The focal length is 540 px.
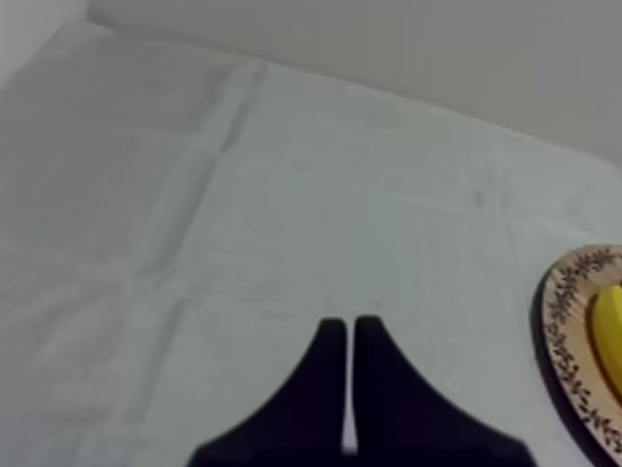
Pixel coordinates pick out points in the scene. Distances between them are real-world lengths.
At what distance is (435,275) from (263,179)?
0.565 ft

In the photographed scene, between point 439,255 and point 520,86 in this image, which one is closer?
point 439,255

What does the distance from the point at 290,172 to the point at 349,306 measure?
159mm

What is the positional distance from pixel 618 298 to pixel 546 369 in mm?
96

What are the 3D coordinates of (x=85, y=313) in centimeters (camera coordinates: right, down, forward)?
(-14.8, 5.2, 32.6)

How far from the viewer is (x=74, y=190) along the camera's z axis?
0.410 metres

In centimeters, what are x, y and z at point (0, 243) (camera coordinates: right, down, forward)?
(-23.0, 0.8, 34.9)

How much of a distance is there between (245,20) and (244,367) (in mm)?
464

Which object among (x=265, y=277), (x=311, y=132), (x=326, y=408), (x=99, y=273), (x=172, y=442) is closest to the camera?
(x=326, y=408)

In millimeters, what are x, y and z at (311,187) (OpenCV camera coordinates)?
(0, -41, 484)

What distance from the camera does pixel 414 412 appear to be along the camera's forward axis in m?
0.079

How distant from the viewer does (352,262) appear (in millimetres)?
424

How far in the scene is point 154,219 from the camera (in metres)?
0.407

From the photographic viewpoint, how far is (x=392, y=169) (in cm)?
53.9

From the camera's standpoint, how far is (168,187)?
0.439 meters

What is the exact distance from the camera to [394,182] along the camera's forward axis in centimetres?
52.2

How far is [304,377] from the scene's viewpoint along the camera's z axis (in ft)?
0.307

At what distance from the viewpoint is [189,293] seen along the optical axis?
36.2 cm

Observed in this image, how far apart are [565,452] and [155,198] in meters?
0.369

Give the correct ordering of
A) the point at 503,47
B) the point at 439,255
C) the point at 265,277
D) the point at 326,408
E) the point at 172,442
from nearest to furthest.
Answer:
1. the point at 326,408
2. the point at 172,442
3. the point at 265,277
4. the point at 439,255
5. the point at 503,47

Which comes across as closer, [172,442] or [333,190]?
[172,442]

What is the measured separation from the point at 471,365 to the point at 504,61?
16.94 inches

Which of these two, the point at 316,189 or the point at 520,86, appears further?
the point at 520,86
